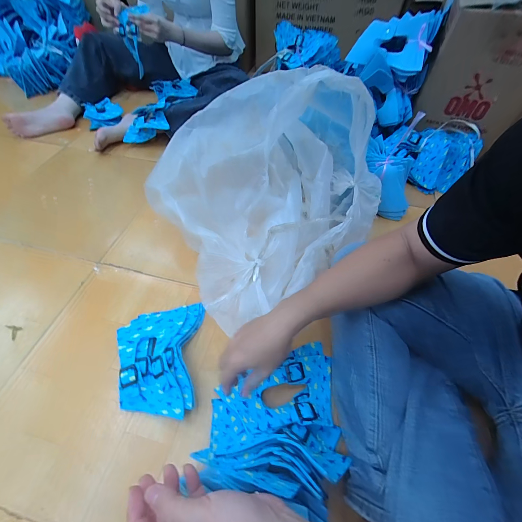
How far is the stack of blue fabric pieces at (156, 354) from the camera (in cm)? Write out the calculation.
Edge pixels: (180, 306), (180, 420)
Actual size ≈ 19.9 cm
Size in the image = 420 - 306 = 114 px
Focal length ≈ 260 px
Depth = focal length * actual size / size in the image = 260 * 19.9 / 114 = 45.4 cm
